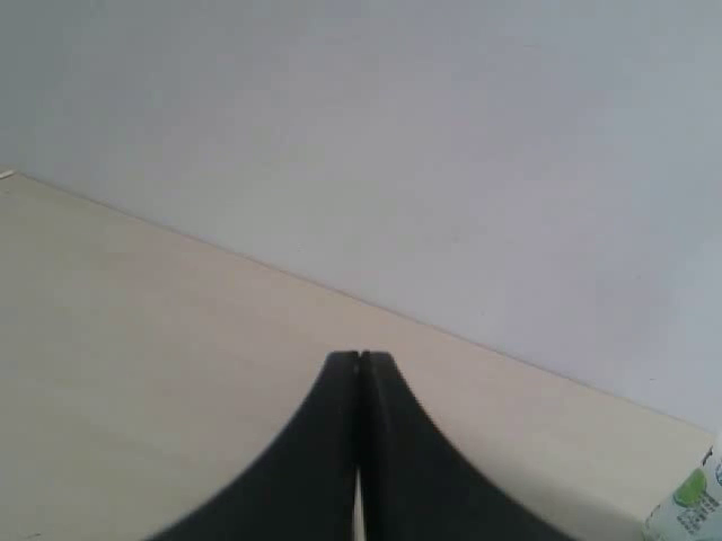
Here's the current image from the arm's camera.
Looking at the spot at <62, 287> and the spot at <311, 79>, what sits nearer the lens is the spot at <62, 287>.
